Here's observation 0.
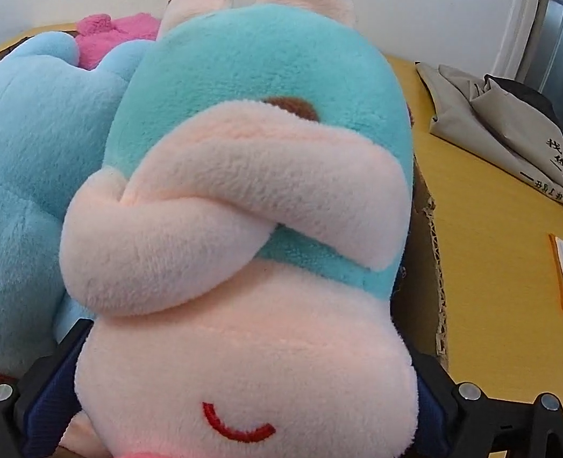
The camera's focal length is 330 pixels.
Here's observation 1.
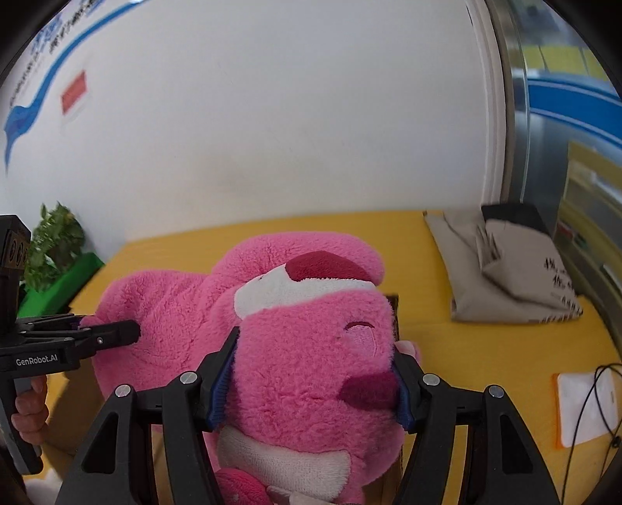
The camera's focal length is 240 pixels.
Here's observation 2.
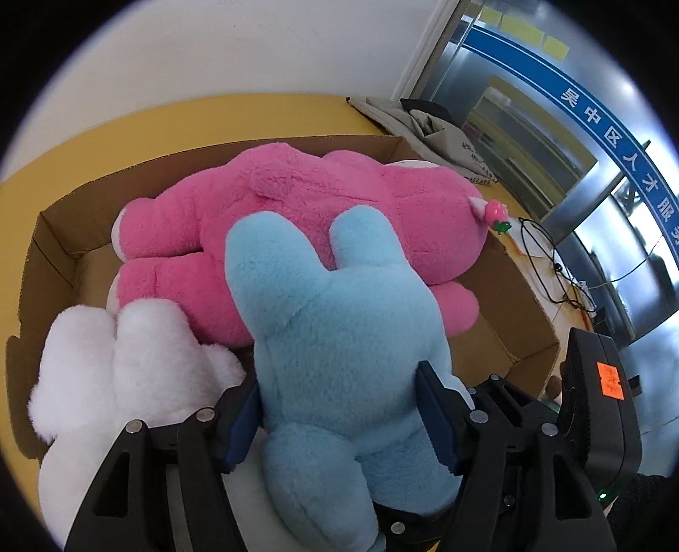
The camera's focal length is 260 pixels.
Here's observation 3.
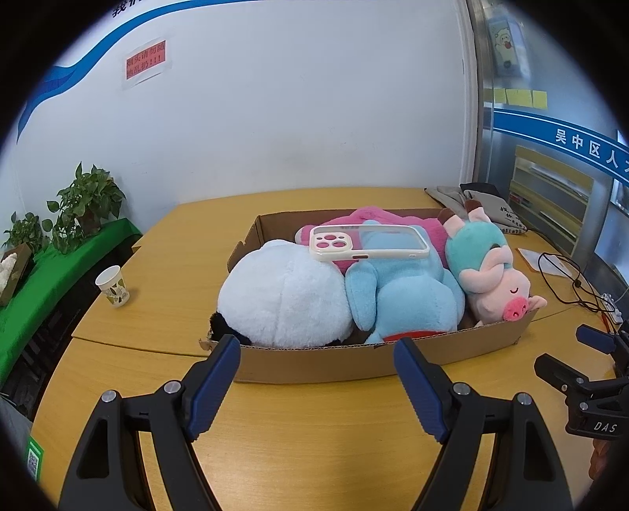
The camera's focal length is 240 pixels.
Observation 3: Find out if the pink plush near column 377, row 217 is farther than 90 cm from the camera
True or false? false
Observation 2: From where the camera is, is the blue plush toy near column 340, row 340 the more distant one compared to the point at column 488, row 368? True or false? false
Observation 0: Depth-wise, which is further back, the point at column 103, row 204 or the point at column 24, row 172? the point at column 24, row 172
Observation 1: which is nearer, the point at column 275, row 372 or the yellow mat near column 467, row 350 the point at column 275, row 372
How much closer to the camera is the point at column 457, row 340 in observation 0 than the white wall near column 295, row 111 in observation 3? 55.3 cm
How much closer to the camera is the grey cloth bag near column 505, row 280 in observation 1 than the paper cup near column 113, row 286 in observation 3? 7.6 cm
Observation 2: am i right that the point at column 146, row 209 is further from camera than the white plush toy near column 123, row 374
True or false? true
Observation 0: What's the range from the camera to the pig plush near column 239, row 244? roughly 6.4 cm
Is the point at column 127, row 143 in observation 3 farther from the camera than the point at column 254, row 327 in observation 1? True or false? true
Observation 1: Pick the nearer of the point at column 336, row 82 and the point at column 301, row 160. the point at column 336, row 82
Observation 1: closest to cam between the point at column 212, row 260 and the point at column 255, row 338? the point at column 255, row 338
